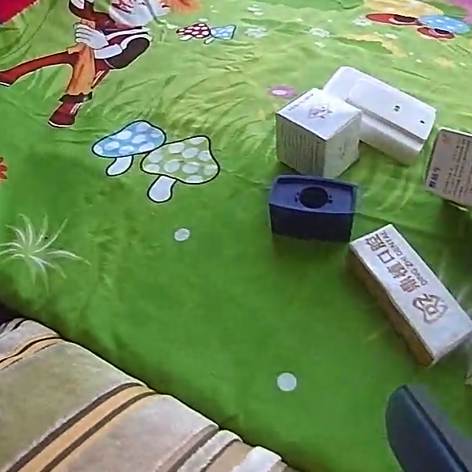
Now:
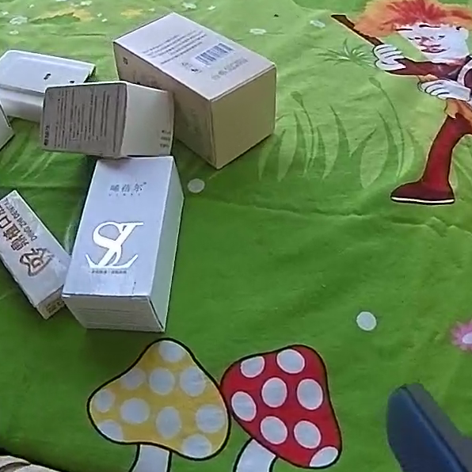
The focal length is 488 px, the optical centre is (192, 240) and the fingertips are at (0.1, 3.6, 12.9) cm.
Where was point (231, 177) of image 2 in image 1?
out of view
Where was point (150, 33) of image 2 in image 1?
out of view
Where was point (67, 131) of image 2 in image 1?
[464, 181]
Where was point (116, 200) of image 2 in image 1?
out of view
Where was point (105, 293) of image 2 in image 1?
out of view
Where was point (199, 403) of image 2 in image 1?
out of view
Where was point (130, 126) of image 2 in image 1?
out of view
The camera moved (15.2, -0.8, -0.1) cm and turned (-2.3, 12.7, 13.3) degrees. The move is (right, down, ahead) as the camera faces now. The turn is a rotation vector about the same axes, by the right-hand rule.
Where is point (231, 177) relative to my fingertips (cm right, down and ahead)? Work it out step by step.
In image 1: out of view, so can't triangulate
Estimated depth ~ 27.9 cm
Right of the camera = (x - centre x) * depth / focal length = (231 - 192) * 27.9 / 488 = 2.2 cm
Down from the camera = (y - centre y) * depth / focal length = (177 - 240) * 27.9 / 488 = -3.6 cm
From the fingertips = (right, down, depth) - fingertips = (2.2, -3.6, 27.9) - (0.1, 3.6, 12.9) = (2.1, -7.2, 15.0) cm
Between the fingers? no
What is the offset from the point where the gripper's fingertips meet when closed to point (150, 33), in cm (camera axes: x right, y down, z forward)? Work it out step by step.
In image 1: out of view, so can't triangulate
Estimated depth ~ 28.7 cm
Right of the camera ~ -2.7 cm
Down from the camera ~ -13.1 cm
From the fingertips = (right, down, depth) - fingertips = (-2.7, -13.1, 28.7) - (0.1, 3.6, 12.9) = (-2.8, -16.7, 15.8) cm
Between the fingers? no
